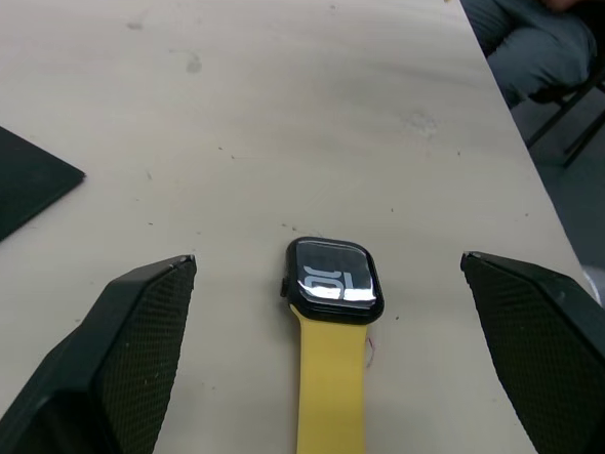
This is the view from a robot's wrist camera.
[request] I'm trying to figure out how much farther back point 454,28 is than the strap already fitted at 331,402. Any idea (cm)?
[reply] ~24.4cm
[request] closer one? point 344,46 / point 19,200
[reply] Point 19,200
[request] What distance is point 147,294 from the camera at (cm)?
[reply] ~7.1cm
[request] the depth at point 78,348 (cm)?
[reply] ~5.9cm
